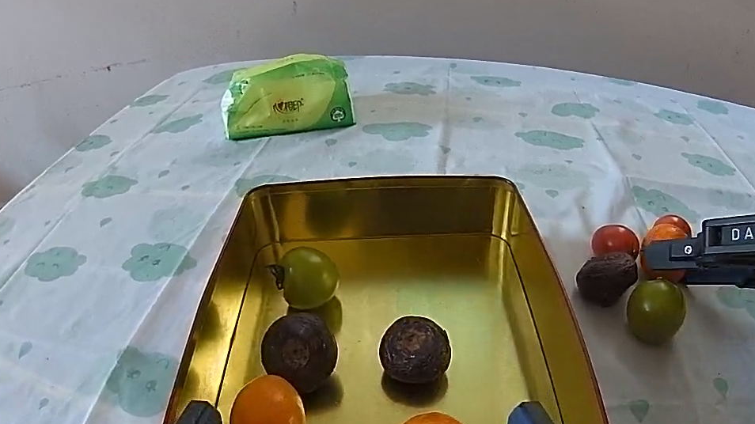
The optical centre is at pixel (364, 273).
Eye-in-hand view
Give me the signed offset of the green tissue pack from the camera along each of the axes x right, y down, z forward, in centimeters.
(-6.7, -19.4, 47.0)
